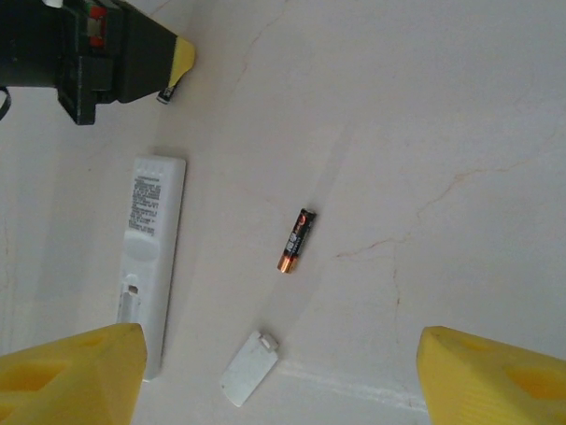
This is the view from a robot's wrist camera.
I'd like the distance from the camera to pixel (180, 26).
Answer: 29.6 cm
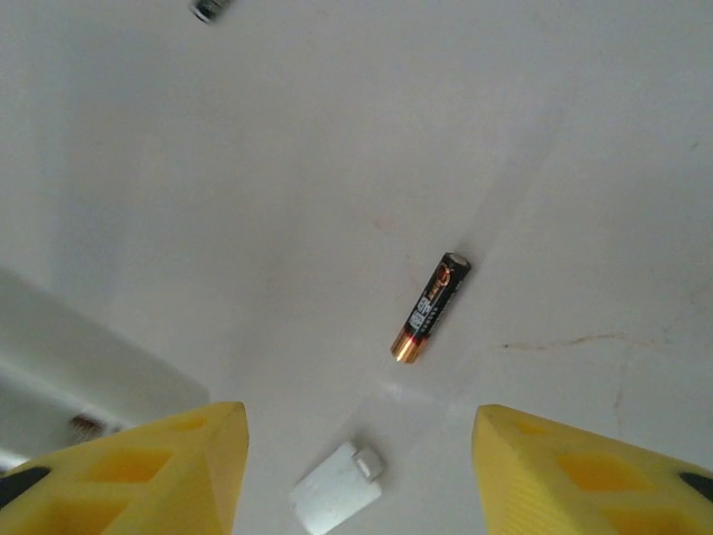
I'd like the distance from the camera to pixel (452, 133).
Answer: 14.7 cm
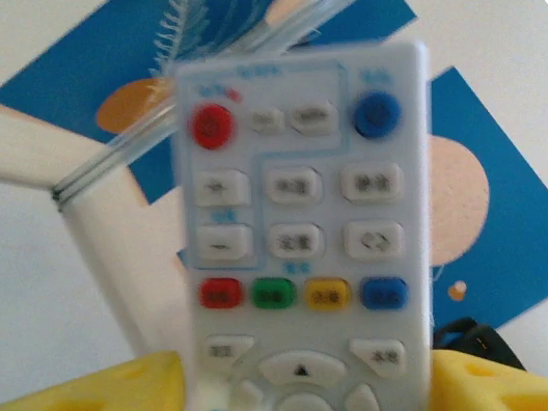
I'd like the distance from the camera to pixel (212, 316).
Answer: 8.2 cm
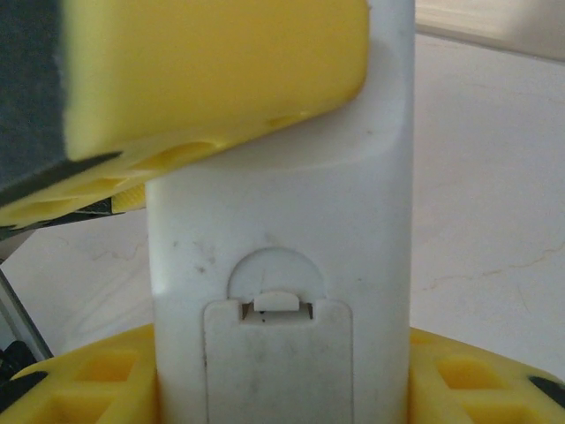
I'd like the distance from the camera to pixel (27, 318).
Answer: 49.1 cm
